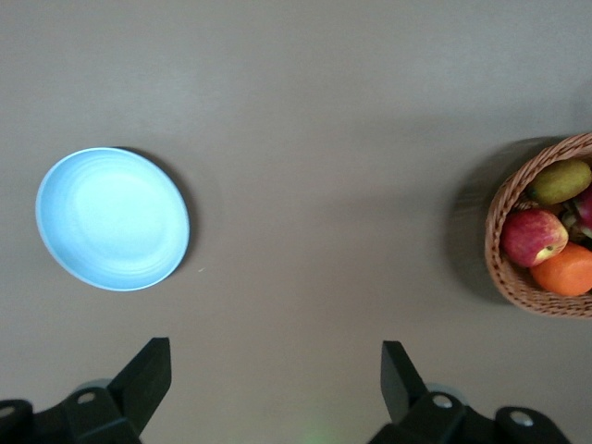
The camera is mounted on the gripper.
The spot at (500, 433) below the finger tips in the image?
yes
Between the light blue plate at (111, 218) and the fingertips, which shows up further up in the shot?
the light blue plate at (111, 218)
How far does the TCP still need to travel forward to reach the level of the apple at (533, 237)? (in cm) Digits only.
26.5
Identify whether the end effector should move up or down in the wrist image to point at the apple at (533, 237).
up
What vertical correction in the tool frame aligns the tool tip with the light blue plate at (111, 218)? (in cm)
up 4.3
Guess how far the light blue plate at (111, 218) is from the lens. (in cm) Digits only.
49.1
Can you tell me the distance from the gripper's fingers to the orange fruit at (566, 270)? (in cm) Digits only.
44.7
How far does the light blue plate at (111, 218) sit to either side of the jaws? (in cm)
left 24.9
